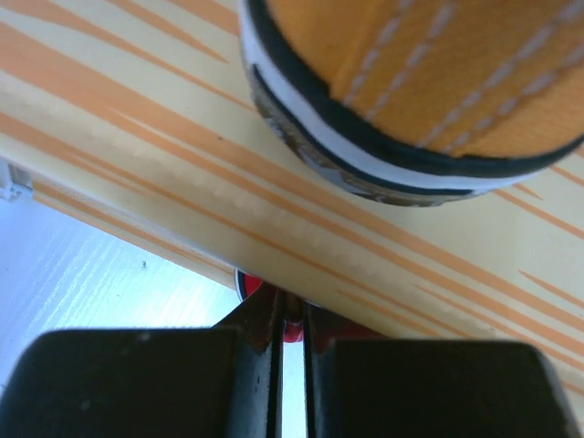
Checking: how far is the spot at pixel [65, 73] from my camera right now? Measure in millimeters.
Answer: 65 millimeters
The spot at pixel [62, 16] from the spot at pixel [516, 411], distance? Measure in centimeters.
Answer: 9.1 centimeters
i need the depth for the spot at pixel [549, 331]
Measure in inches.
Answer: 2.8 inches
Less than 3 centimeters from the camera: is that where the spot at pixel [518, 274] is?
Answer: no
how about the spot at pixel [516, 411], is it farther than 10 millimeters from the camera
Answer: yes
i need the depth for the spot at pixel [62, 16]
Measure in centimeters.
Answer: 6.7 centimeters
